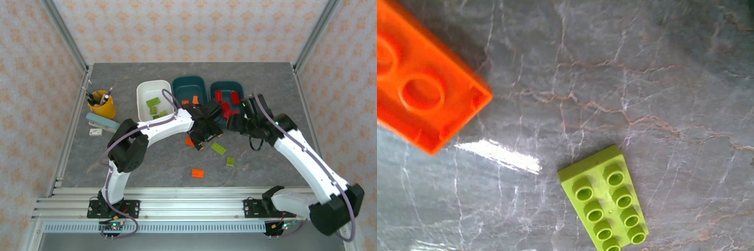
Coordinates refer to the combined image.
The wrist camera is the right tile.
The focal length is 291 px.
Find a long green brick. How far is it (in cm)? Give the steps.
Location: (603, 200)
Edge pixels: (579, 216), (635, 190)
Span in pixels = sqrt((635 - 579)^2 + (216 - 190)^2) = 62 px
Actual span ≈ 3.1 cm
Depth = focal length * actual span / span in pixels = 291 * 3.1 / 62 = 14.6 cm
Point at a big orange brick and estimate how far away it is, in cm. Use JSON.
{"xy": [412, 74], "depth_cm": 8.9}
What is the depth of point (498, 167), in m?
0.129
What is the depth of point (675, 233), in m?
0.195
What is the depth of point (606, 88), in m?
0.124
